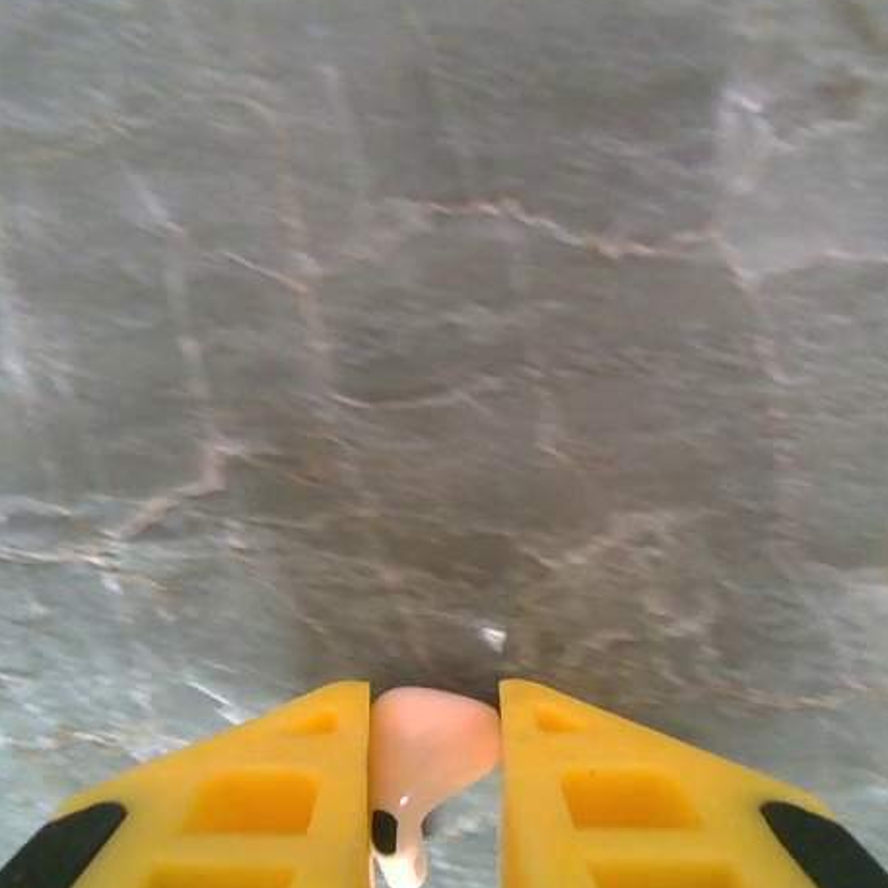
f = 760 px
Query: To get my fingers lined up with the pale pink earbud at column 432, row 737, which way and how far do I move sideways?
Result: left: 1 millimetre
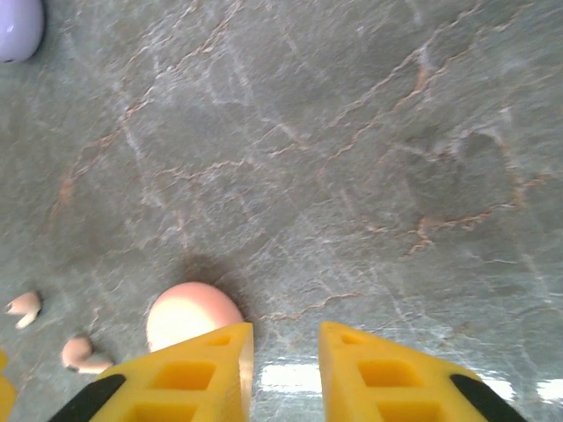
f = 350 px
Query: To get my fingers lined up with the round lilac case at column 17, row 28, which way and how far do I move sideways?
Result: left: 136 millimetres
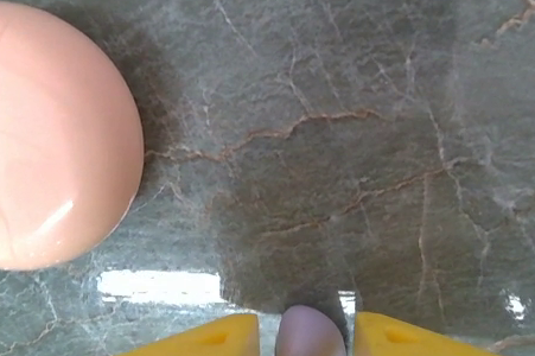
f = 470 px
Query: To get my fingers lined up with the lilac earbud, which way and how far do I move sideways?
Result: right: 1 millimetre
